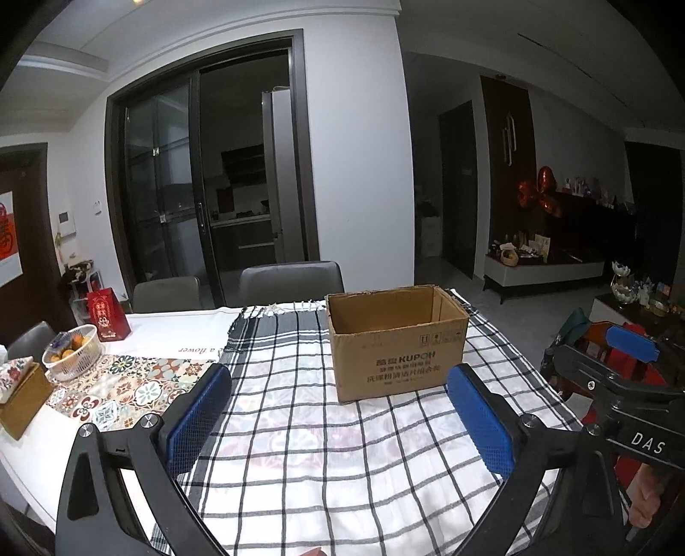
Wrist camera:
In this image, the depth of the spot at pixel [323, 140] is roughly 4.3 feet.
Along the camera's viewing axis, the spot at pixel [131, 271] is 5.3 feet out.
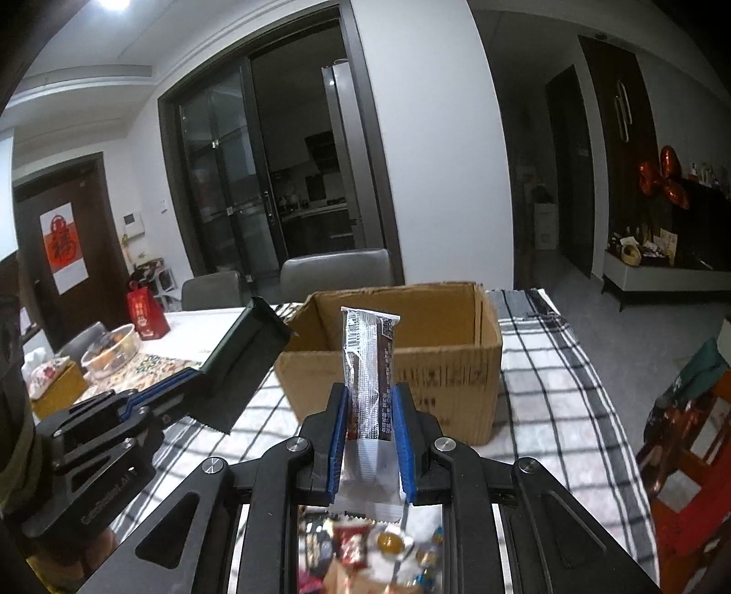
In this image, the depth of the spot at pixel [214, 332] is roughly 2.4 feet.
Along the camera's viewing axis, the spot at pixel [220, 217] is 5.6 feet out.
